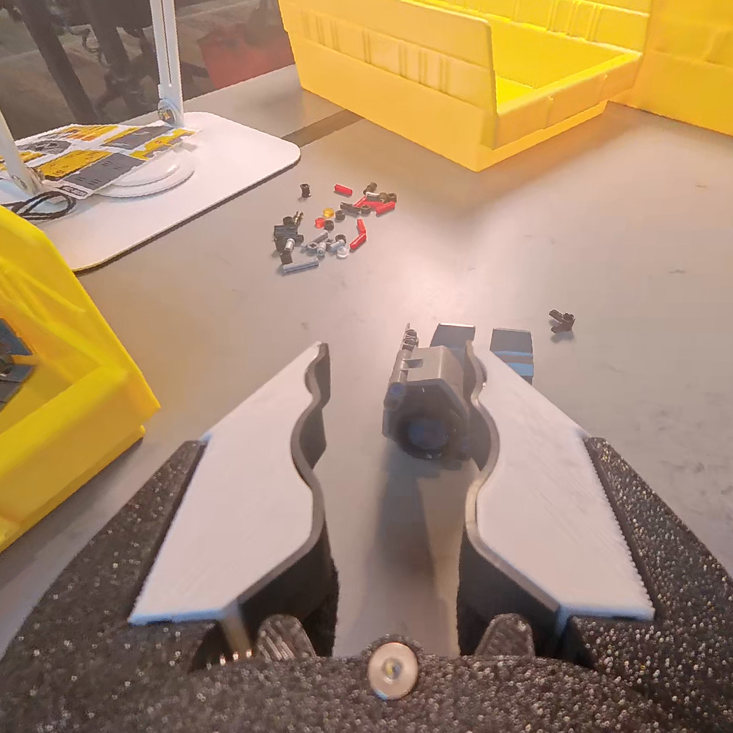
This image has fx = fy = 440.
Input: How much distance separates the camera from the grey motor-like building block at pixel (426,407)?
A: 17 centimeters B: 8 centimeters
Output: A: 17 centimeters
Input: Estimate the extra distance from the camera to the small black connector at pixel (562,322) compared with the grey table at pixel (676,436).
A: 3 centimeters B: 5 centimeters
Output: B: 5 centimeters
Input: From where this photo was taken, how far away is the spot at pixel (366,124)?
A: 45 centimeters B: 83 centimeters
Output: A: 45 centimeters
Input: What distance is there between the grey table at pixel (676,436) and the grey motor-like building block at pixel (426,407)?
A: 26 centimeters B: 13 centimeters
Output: B: 13 centimeters
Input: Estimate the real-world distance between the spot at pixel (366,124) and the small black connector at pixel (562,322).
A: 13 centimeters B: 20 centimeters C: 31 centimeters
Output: C: 31 centimeters
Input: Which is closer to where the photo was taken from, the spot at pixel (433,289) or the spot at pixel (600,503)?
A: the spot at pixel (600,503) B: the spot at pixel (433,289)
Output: A: the spot at pixel (600,503)
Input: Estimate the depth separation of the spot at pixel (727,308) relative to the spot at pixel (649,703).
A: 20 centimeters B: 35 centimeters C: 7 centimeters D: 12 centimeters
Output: A: 20 centimeters
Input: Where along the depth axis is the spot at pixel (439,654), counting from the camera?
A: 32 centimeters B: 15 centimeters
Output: B: 15 centimeters
